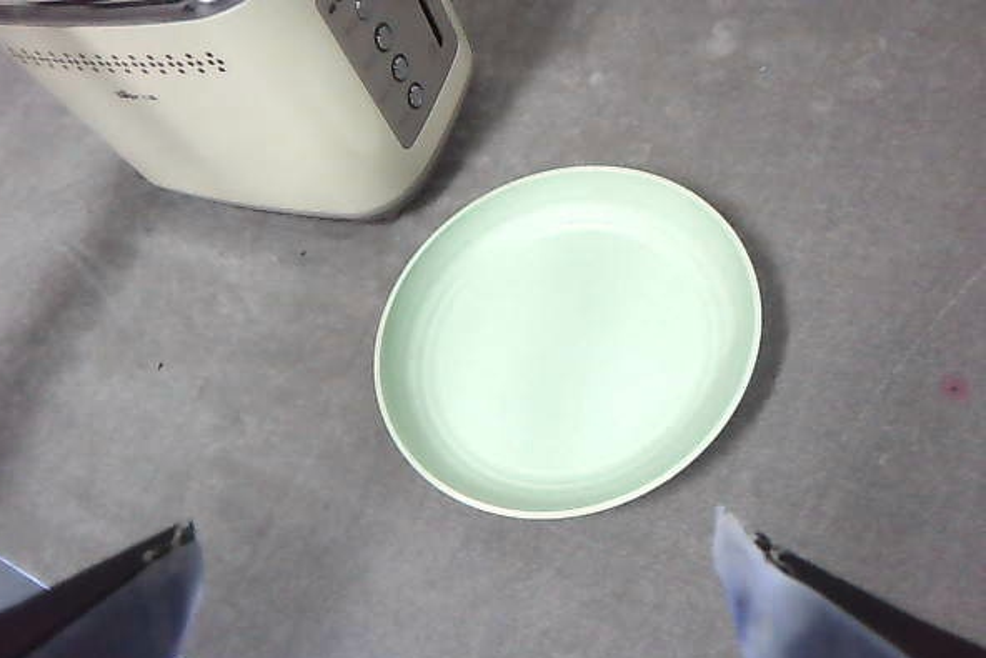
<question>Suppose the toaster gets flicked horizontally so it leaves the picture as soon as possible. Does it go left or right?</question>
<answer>left</answer>
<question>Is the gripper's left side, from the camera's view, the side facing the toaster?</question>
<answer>yes</answer>
